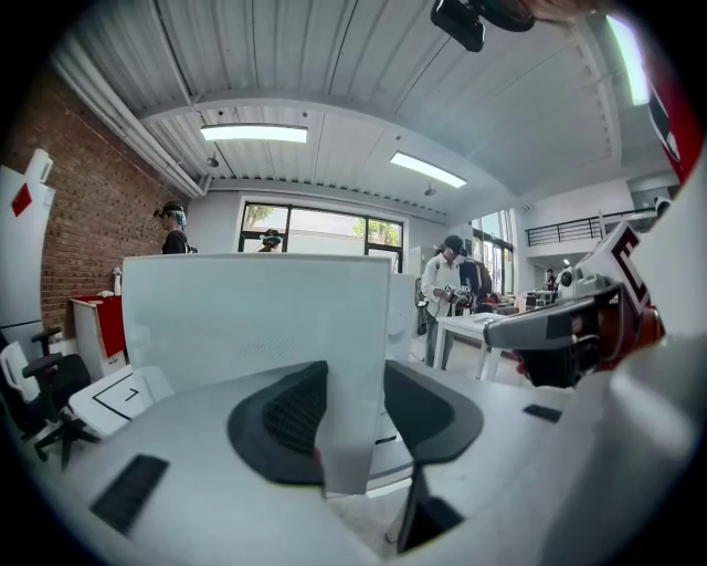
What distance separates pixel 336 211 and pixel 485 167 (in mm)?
2772

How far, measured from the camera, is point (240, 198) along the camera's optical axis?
2524 millimetres

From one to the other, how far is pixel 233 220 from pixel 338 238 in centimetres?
203.7

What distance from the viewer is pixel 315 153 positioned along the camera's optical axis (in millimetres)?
2007

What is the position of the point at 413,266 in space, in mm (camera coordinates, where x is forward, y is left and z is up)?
(3456, -1253, 329)

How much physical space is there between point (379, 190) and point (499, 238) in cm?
546.4

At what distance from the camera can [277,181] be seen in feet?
8.649

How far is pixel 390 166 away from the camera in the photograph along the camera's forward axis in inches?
89.11

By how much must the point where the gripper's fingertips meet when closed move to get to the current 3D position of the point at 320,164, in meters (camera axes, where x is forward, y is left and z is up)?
(2.150, 0.545, 1.901)

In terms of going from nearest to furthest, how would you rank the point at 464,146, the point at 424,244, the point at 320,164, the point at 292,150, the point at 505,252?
the point at 464,146 → the point at 292,150 → the point at 320,164 → the point at 424,244 → the point at 505,252

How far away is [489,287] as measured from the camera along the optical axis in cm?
389.9

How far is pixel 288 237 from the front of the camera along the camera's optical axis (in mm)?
3055

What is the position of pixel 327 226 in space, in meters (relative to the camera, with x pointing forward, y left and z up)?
(3.300, 0.570, 1.157)

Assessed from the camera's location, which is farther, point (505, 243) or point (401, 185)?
point (505, 243)

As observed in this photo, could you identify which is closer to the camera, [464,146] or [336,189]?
[464,146]

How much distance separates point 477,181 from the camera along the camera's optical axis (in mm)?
2242

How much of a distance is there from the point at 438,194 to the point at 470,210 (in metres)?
1.071

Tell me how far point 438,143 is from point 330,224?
7.846 feet

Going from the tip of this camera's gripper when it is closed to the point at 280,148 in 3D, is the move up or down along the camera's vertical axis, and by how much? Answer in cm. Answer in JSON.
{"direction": "up", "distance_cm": 193.4}

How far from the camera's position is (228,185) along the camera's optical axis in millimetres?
2355

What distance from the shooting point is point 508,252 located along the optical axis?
16.641 ft

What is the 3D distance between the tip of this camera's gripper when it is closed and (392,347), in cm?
15.0

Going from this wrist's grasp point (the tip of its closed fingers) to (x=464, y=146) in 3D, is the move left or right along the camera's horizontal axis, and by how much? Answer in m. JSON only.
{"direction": "right", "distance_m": 1.407}

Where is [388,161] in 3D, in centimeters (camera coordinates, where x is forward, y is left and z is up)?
(216.3, -49.5, 181.0)

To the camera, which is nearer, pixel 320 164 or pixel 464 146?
pixel 464 146

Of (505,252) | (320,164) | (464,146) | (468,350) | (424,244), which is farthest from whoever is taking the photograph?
(505,252)

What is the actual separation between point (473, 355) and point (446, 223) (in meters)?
3.167
